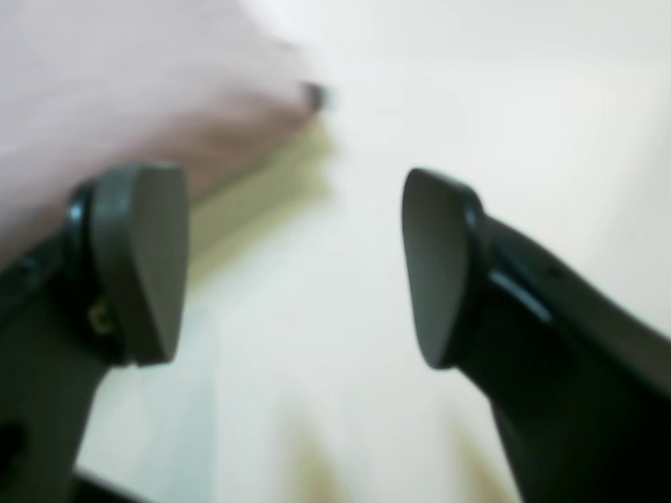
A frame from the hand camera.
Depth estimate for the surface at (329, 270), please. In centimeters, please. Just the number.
20.6
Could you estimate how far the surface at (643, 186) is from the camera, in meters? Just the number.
0.228
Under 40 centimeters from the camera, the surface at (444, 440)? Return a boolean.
True
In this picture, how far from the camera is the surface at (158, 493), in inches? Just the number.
7.5
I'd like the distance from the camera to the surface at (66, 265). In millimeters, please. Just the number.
75
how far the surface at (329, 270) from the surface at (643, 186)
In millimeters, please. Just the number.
150
